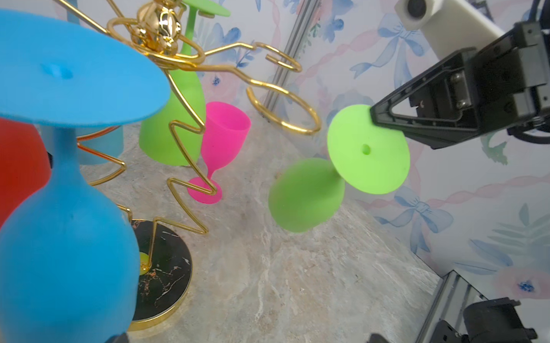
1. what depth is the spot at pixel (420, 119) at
Roughly 237 millimeters from the viewpoint.
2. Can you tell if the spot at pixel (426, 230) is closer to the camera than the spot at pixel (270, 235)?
no
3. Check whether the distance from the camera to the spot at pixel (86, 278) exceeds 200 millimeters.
no
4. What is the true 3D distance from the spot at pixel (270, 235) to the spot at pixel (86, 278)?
My estimate is 414 millimeters.
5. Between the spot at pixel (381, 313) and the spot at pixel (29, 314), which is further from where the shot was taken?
That's the spot at pixel (381, 313).
